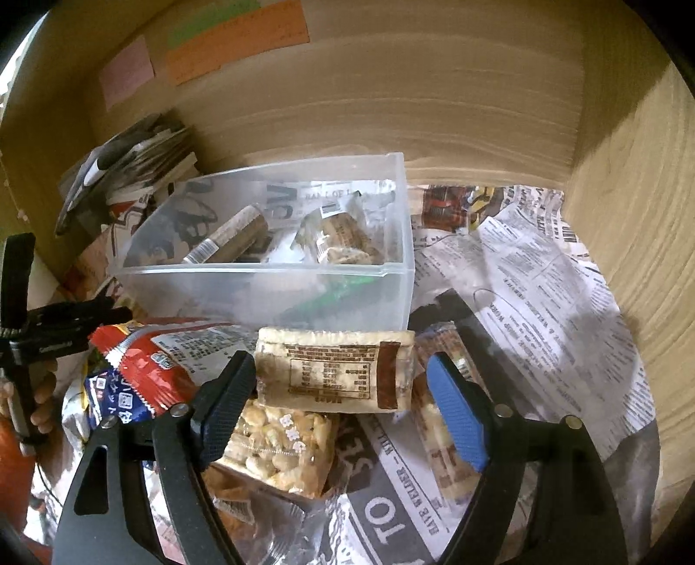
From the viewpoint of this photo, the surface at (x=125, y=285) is 19.1 cm away.
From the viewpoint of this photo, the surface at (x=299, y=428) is 11.6 cm away.
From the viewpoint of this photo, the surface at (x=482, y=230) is 26.1 cm away.
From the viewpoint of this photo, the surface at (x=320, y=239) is 19.1 cm away.
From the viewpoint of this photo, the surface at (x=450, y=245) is 24.2 cm away.
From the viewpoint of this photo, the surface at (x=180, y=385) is 8.8 cm away.
